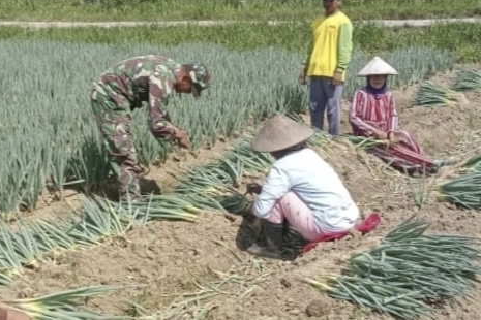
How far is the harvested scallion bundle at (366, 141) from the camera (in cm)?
559.0
